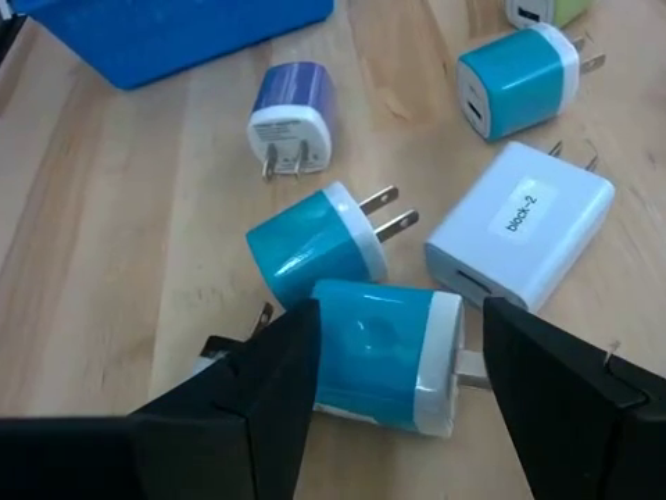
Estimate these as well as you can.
Subtracting the depth of the point at (322, 350) from that of the point at (224, 285) gives 5.3 cm.
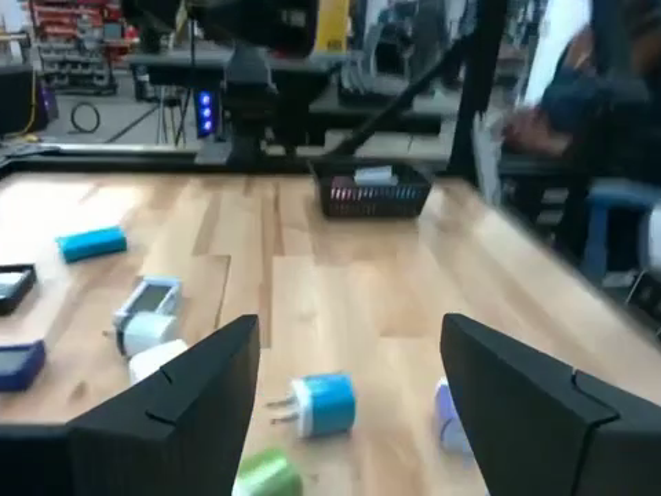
Subtracting the depth of the point at (413, 318) from that of the point at (635, 163) gives 39.7 cm.
